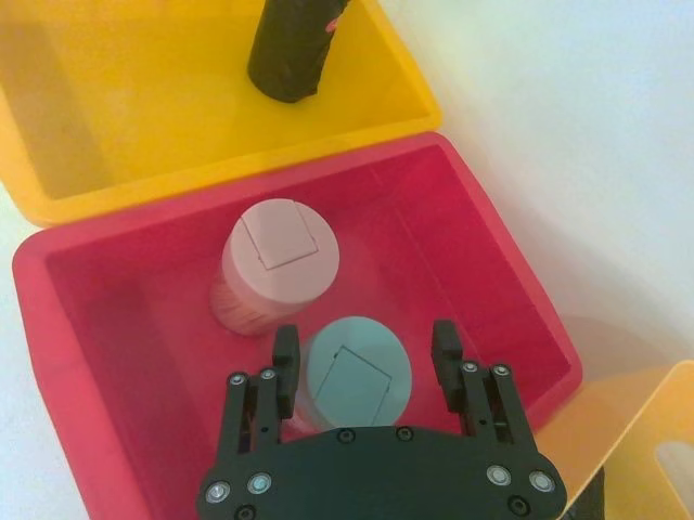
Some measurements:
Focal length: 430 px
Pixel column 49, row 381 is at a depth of 15 cm.
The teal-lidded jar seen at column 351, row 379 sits 18 cm from the camera.
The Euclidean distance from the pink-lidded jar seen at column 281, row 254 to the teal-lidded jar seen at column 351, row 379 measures 6 cm.
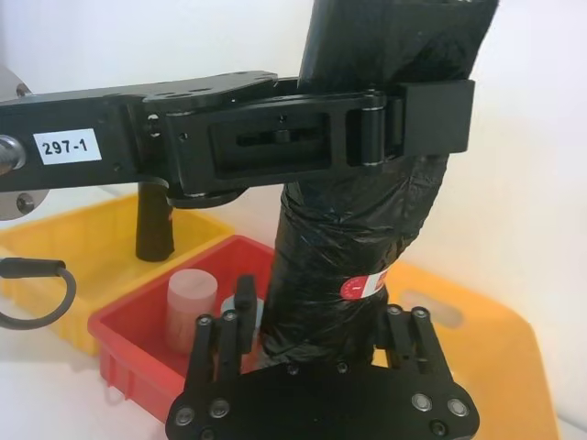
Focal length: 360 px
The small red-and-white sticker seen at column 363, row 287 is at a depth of 12 cm.
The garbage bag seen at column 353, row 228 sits 11 cm from the camera.
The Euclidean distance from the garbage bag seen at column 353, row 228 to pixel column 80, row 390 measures 35 cm.
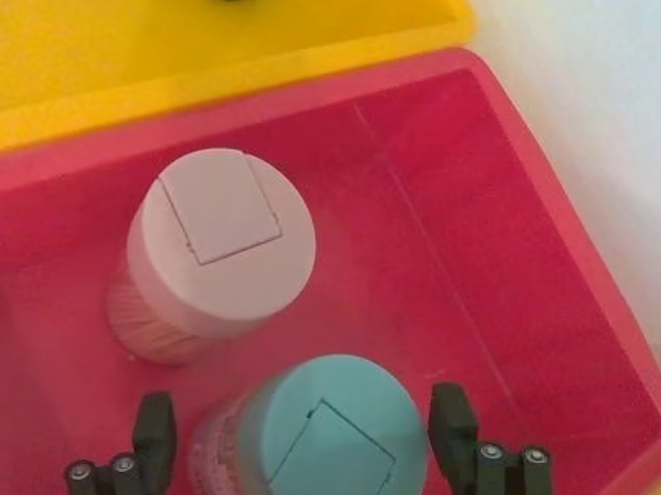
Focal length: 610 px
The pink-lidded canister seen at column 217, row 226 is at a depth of 16 cm.
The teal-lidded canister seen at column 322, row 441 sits 15 cm from the camera.
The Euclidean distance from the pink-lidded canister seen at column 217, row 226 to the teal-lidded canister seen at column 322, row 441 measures 6 cm.
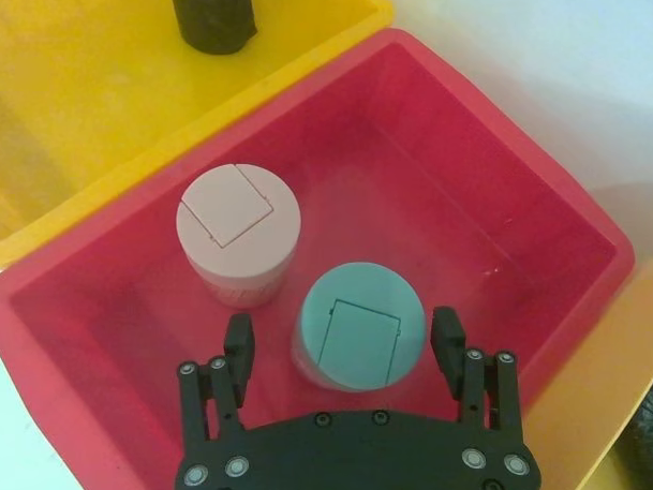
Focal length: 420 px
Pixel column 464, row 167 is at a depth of 25 cm.
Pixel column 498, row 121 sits 22 cm from the camera.
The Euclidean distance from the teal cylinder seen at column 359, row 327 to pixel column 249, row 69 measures 21 cm.
